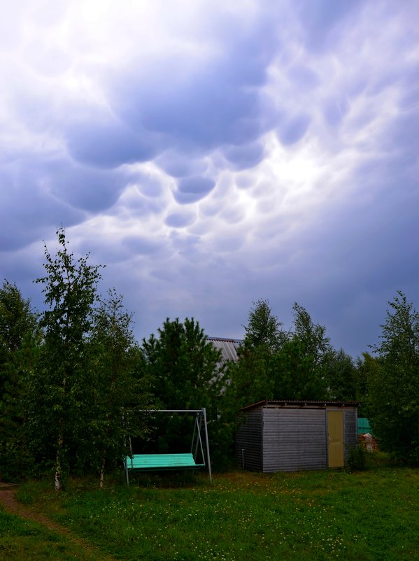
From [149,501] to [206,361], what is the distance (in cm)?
735

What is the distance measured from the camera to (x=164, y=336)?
65.7 ft

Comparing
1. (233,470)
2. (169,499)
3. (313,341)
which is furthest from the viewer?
(313,341)

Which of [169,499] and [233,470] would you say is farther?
[233,470]

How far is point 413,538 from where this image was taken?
33.2ft

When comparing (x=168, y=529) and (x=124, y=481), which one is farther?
(x=124, y=481)

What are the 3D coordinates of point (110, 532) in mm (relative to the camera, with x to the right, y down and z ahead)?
(-2041, 5182, 9969)

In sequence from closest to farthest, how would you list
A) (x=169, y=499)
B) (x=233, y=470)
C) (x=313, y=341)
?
1. (x=169, y=499)
2. (x=233, y=470)
3. (x=313, y=341)

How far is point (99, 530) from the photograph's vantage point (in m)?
10.2

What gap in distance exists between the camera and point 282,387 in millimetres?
23859

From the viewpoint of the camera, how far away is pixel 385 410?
23.4 m

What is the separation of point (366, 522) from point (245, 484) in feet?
21.2

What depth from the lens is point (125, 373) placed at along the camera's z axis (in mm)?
15195

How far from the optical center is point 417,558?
9.01 meters

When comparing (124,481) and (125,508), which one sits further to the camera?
(124,481)

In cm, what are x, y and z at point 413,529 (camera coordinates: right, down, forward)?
(453, 553, 1076)

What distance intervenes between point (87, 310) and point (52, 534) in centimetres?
683

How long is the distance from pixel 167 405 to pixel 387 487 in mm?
8370

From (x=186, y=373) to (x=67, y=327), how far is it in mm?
6016

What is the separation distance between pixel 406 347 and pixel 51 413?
1695 centimetres

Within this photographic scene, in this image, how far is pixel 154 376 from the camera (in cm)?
1772

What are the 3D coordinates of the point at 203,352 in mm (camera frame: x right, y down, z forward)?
(-256, 2945, 19734)

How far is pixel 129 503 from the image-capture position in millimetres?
12492
